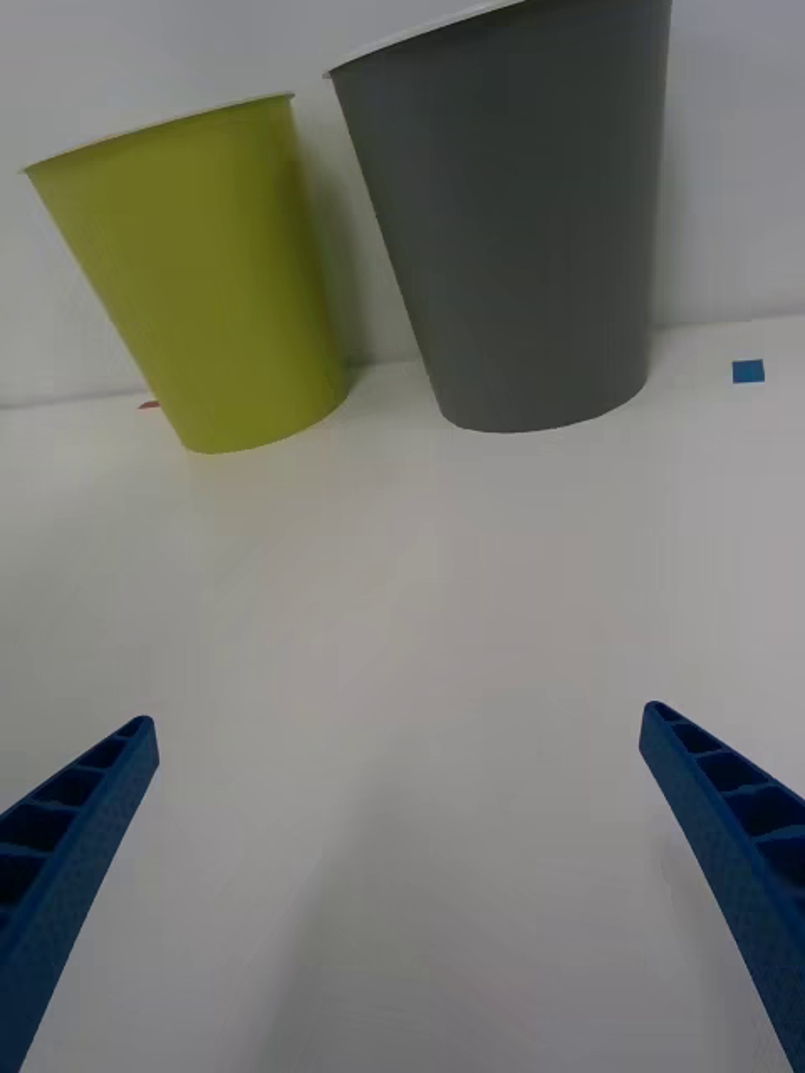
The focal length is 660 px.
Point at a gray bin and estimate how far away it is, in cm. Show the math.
Location: (515, 195)
Edge pixels: (491, 11), (620, 403)
Apparent span = √((620 - 491)² + (403 - 11)²) = 413 px
Real span ≈ 23.9 cm
Distance = focal length · real span / apparent span = 660 · 23.9 / 413 = 38.2 cm
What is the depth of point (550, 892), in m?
0.20
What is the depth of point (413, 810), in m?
0.23
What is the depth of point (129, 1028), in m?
0.19
